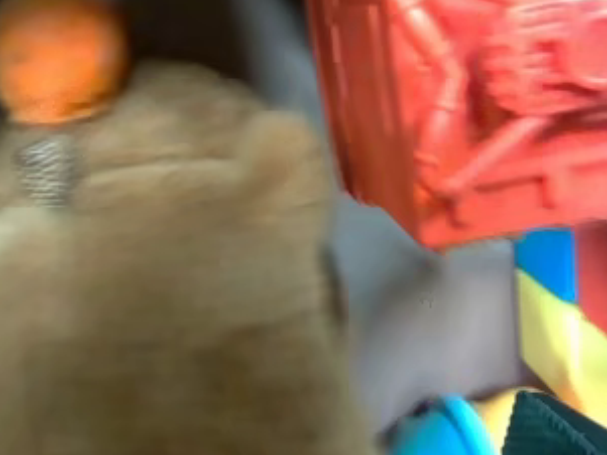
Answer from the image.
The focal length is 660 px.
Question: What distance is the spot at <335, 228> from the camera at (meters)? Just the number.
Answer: 0.153

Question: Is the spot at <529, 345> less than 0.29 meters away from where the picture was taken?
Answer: Yes.

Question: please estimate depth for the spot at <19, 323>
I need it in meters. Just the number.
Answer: 0.084

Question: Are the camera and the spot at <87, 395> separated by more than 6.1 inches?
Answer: No.

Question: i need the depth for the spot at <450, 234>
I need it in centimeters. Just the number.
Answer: 8.7

